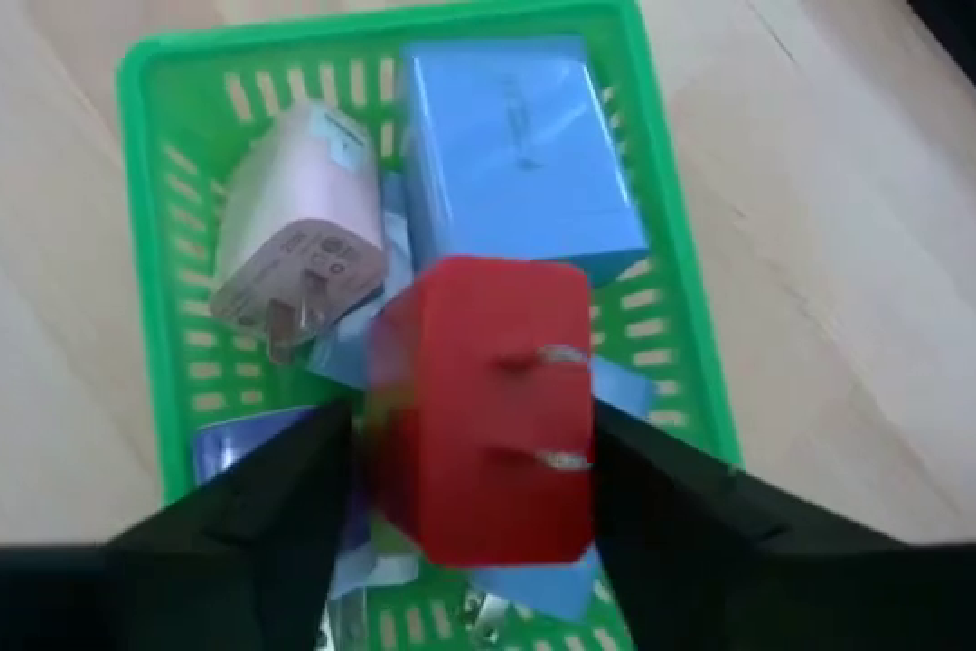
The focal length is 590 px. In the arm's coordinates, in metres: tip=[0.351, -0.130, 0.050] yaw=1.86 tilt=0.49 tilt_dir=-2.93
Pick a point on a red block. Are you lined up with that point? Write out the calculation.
Red block: pixel (476, 400)
Where the gripper would land: (468, 421)
Offset right in the image ≈ -0.002 m
Offset up in the image ≈ 0.004 m
Image right, in the arm's axes = (cos(yaw), sin(yaw)) = (cos(1.86), sin(1.86)) = (-0.285, 0.958)
Image up, in the arm's axes = (-sin(yaw), cos(yaw)) = (-0.958, -0.285)
Move = offset right × image right + offset up × image up = -0.002 × (-0.285, 0.958) + 0.004 × (-0.958, -0.285) = (-0.003, -0.003) m
Target = tip + move = (0.351, -0.130) + (-0.003, -0.003) = (0.348, -0.133) m
Distance to move = √((-0.003)² + (-0.003)²) = 0.004 m
Lined up (within 0.02 m)? 0.004 < 0.02, so yes
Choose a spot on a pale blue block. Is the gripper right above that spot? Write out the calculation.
Pale blue block: pixel (516, 181)
Where the gripper would land: (468, 421)
Offset right in the image ≈ 0.012 m
Offset up in the image ≈ 0.050 m
Image right, in the arm's axes = (cos(yaw), sin(yaw)) = (cos(1.86), sin(1.86)) = (-0.285, 0.958)
Image up, in the arm's axes = (-sin(yaw), cos(yaw)) = (-0.958, -0.285)
Move = offset right × image right + offset up × image up = 0.012 × (-0.285, 0.958) + 0.050 × (-0.958, -0.285) = (-0.051, -0.003) m
Target = tip + move = (0.351, -0.130) + (-0.051, -0.003) = (0.300, -0.133) m
Distance to move = √((-0.051)² + (-0.003)²) = 0.051 m
Lined up (within 0.02 m)? 0.051 ≥ 0.02, so no
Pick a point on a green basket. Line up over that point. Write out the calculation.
Green basket: pixel (210, 82)
Where the gripper would land: (468, 421)
Offset right in the image ≈ -0.055 m
Offset up in the image ≈ 0.073 m
Image right, in the arm's axes = (cos(yaw), sin(yaw)) = (cos(1.86), sin(1.86)) = (-0.285, 0.958)
Image up, in the arm's axes = (-sin(yaw), cos(yaw)) = (-0.958, -0.285)
Move = offset right × image right + offset up × image up = -0.055 × (-0.285, 0.958) + 0.073 × (-0.958, -0.285) = (-0.054, -0.073) m
Target = tip + move = (0.351, -0.130) + (-0.054, -0.073) = (0.297, -0.203) m
Distance to move = √((-0.054)² + (-0.073)²) = 0.091 m
Lined up already (within 0.02 m)? 0.091 ≥ 0.02, so no
